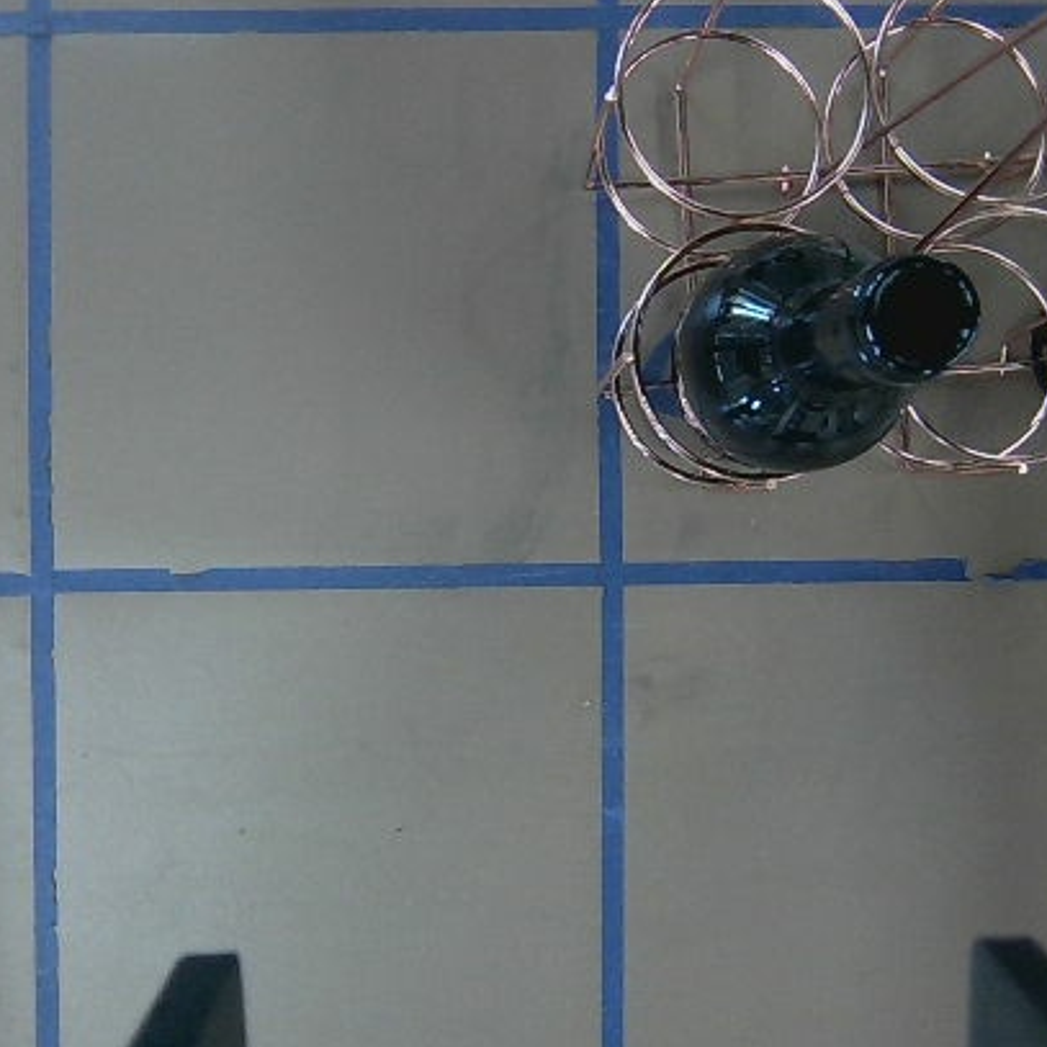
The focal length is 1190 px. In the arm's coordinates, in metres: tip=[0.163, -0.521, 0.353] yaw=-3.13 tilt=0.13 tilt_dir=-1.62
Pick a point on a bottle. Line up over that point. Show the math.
Bottle: pixel (803, 340)
Where the gripper would land: (536, 701)
Error right in the image ≈ 0.068 m
Error up in the image ≈ 0.115 m
Image right, in the arm's axes = (cos(yaw), sin(yaw)) = (cos(-3.13), sin(-3.13)) = (-1.000, -0.012)
Image up, in the arm's axes = (-sin(yaw), cos(yaw)) = (0.012, -1.000)
Move = error right × image right + error up × image up = 0.068 × (-1.000, -0.012) + 0.115 × (0.012, -1.000) = (-0.067, -0.116) m
Target = tip + move = (0.163, -0.521) + (-0.067, -0.116) = (0.096, -0.637) m
Distance to move = √((-0.067)² + (-0.116)²) = 0.134 m
Lined up to begin with (within 0.02 m)? 0.134 ≥ 0.02, so no
